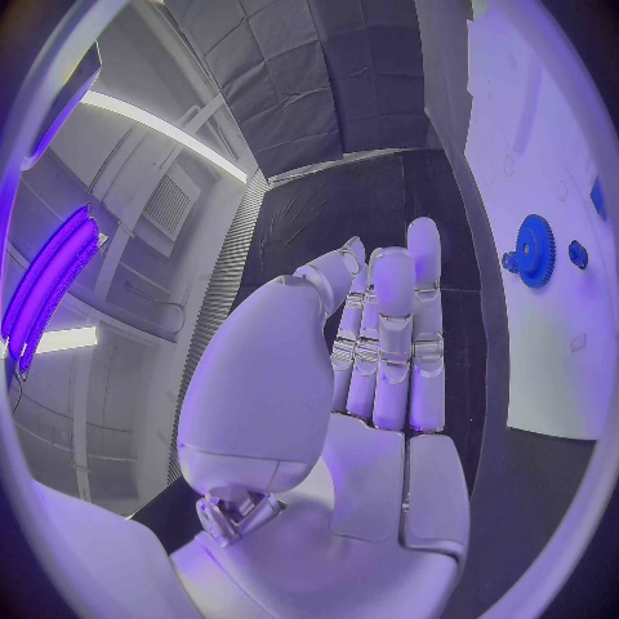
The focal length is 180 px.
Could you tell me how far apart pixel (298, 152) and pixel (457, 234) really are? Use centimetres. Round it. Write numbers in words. One hundred eleven centimetres
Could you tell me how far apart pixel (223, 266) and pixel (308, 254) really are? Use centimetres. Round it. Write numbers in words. Seventy-six centimetres
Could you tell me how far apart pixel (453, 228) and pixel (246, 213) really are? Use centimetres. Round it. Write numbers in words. One hundred fifty centimetres
